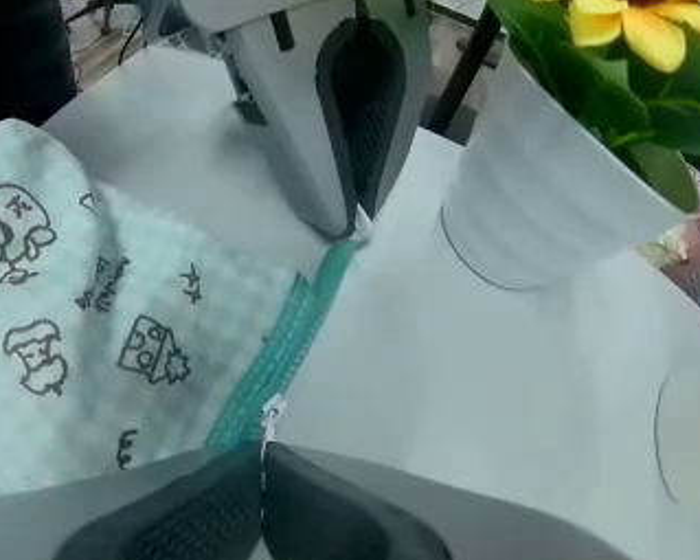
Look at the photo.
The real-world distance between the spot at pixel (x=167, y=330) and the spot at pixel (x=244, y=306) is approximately 3 centimeters.
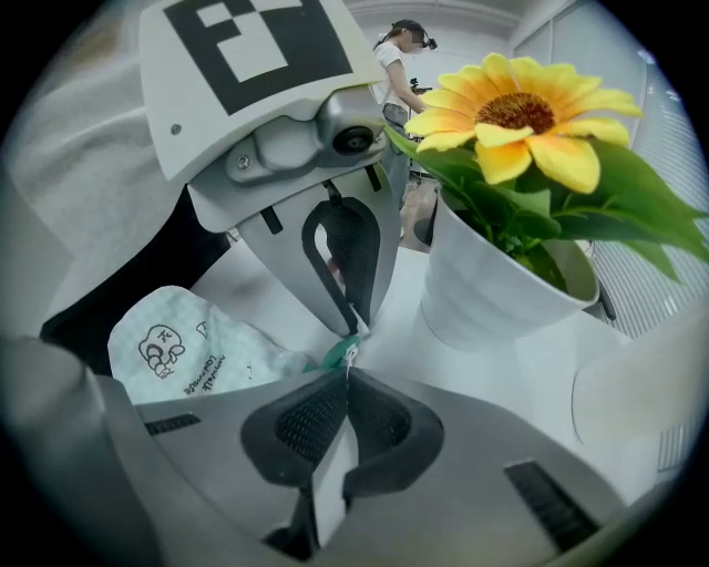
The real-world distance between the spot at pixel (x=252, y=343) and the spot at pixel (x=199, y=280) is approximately 16 centimeters.
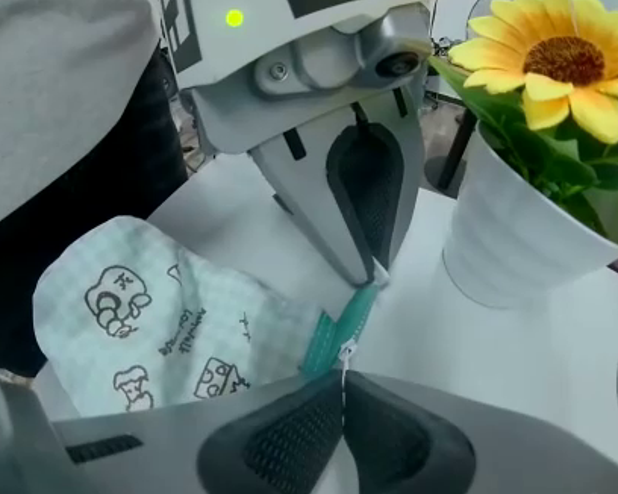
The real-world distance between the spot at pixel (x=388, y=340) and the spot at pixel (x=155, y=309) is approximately 13 centimeters.
